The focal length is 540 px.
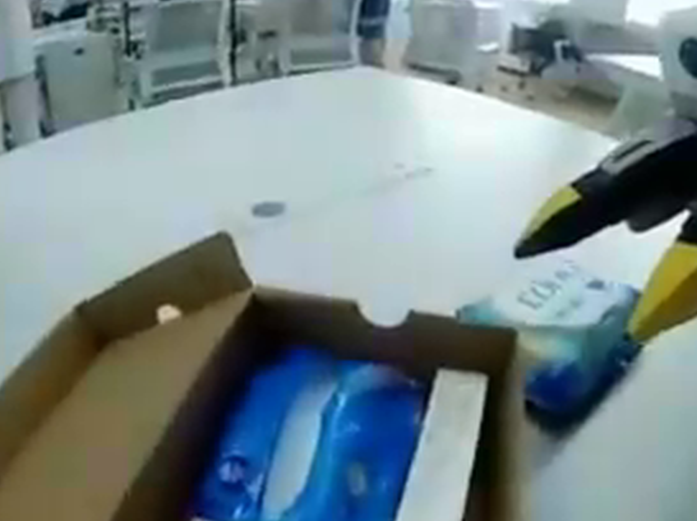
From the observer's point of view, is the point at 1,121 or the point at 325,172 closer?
the point at 325,172

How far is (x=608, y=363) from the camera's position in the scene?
1.133ft

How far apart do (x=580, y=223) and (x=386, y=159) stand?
0.498 meters

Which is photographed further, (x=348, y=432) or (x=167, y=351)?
(x=167, y=351)

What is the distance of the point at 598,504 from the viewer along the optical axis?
0.903ft

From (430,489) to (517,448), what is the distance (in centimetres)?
4.2

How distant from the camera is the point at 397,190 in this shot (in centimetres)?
65.1

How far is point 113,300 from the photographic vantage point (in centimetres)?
35.1

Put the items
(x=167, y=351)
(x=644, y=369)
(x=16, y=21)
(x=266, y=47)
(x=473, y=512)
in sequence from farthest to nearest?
(x=266, y=47), (x=16, y=21), (x=644, y=369), (x=167, y=351), (x=473, y=512)

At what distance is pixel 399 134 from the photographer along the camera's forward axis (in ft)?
2.767

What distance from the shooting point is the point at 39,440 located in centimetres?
28.0

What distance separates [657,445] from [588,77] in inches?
182.45

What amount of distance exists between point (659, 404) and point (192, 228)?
1.554 feet

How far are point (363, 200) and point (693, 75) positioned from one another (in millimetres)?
430

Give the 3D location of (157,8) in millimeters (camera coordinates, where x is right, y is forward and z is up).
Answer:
(-1066, 2646, 1418)

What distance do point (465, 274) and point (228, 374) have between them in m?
0.280

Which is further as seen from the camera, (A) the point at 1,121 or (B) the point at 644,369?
(A) the point at 1,121

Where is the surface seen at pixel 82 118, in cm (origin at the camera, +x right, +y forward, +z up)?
(-151.9, 278.0, 85.6)

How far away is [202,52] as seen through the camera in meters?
2.864

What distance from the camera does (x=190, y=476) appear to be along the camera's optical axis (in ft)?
0.761

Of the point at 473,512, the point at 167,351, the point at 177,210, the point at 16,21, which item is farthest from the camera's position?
the point at 16,21

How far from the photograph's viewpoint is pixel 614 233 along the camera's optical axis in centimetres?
58.3

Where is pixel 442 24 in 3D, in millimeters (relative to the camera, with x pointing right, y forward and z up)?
(647, 3671, 1752)
